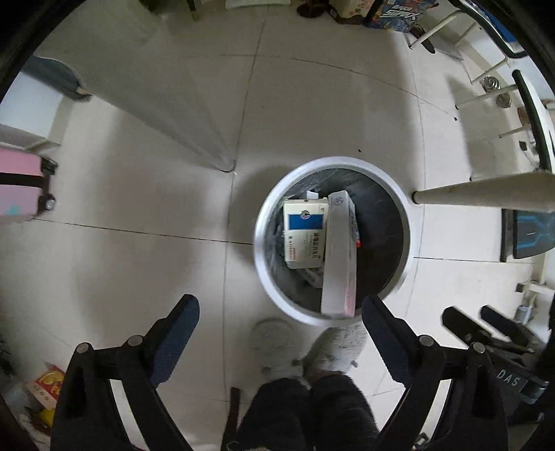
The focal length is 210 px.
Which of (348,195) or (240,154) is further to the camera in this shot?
(240,154)

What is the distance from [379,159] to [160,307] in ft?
2.497

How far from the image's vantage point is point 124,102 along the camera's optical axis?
0.111 m

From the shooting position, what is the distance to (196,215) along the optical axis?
0.513 metres

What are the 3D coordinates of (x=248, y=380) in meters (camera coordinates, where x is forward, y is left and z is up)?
(0.565, 0.098, -0.464)

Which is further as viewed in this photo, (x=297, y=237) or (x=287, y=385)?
(x=287, y=385)

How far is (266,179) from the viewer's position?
0.522 m

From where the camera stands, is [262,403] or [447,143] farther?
[447,143]

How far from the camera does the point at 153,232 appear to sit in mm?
506

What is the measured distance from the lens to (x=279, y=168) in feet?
1.711

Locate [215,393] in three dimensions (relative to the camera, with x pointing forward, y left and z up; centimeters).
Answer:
(55.9, 22.0, -53.9)

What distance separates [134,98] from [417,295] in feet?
2.610

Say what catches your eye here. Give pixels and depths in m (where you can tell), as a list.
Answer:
- pink suitcase (21, 187)
- blue panel (306, 222): 0.349 m
- round white trash bin (264, 264): 0.303 m

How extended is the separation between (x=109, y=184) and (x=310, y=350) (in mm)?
777

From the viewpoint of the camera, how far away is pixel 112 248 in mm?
498

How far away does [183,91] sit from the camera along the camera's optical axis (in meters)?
0.162

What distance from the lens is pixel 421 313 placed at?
58.3cm

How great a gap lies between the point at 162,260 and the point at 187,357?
1.027 feet
